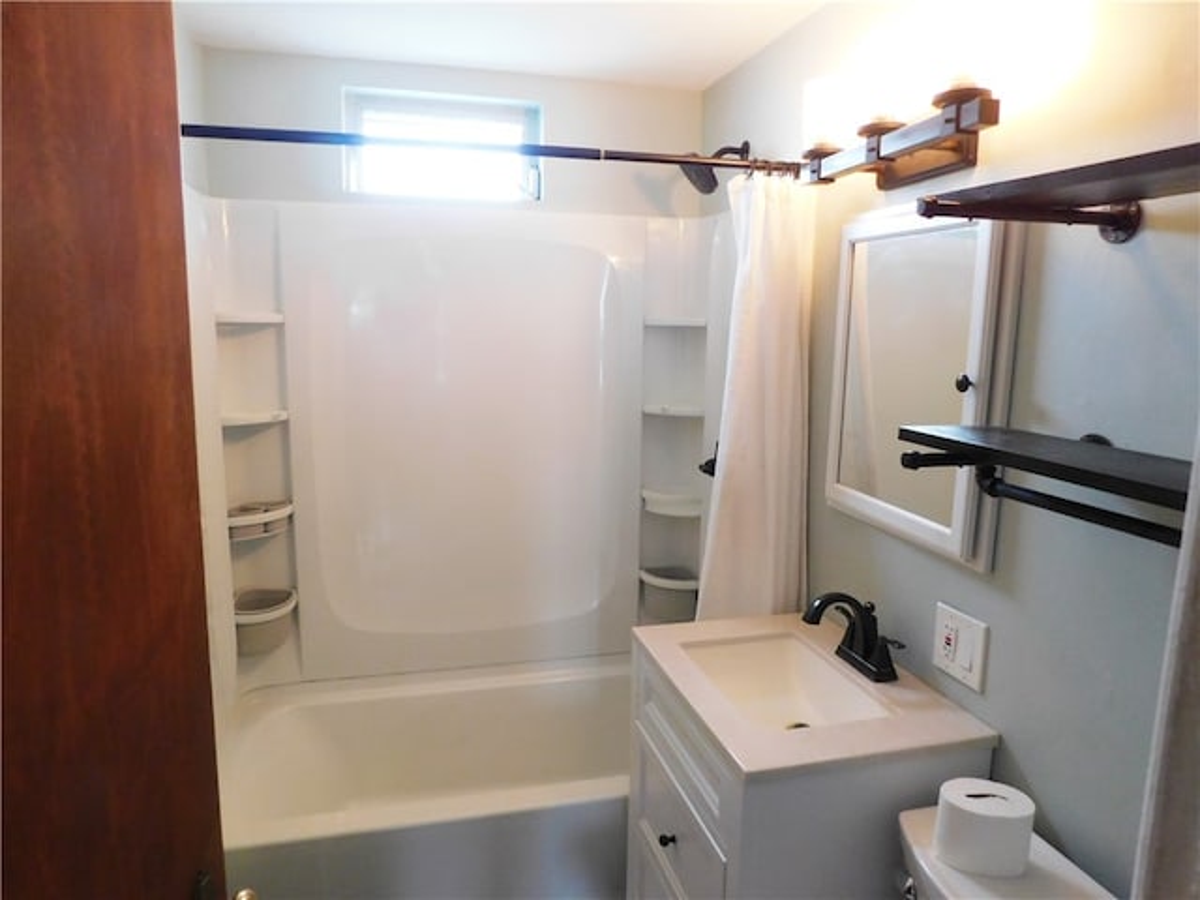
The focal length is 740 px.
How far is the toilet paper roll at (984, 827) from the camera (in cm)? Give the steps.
Edges: (934, 827), (1033, 827)
Actual size ≈ 14.4 cm
Size in the image = 1033 - 934 = 99 px
Distance = focal length · actual size / size in the image = 740 · 14.4 / 99 = 107.6 cm
